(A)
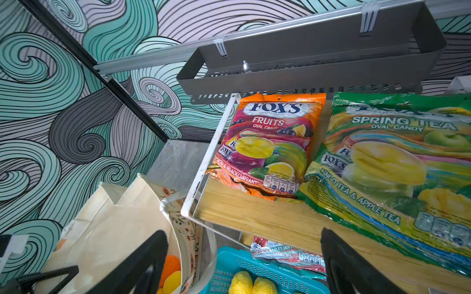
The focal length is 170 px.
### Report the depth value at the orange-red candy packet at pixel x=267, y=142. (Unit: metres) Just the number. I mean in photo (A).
0.201

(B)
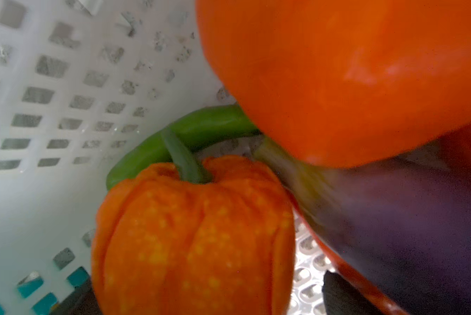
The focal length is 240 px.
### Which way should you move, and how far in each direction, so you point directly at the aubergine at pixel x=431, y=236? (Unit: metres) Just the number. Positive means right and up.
(0.056, 0.043)

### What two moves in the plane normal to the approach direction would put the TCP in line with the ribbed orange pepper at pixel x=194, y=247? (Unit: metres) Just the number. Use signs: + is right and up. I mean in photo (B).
(-0.003, 0.042)

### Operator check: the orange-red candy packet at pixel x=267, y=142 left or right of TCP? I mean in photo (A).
right

